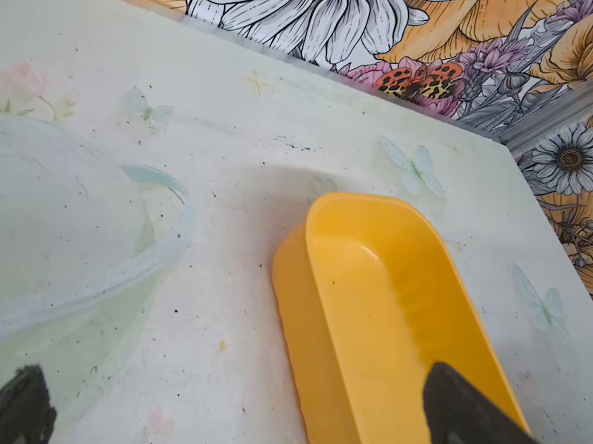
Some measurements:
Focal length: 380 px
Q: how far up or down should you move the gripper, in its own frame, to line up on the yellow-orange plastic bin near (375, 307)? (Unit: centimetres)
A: It's 17.4cm down.
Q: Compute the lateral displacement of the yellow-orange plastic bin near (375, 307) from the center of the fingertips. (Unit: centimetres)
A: Roughly 12.7cm to the right.
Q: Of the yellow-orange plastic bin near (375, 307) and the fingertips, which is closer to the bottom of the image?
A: The fingertips are nearer the bottom of the image than the yellow-orange plastic bin near (375, 307).
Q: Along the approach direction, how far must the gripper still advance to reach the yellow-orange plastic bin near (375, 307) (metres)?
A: Approx. 0.202m.
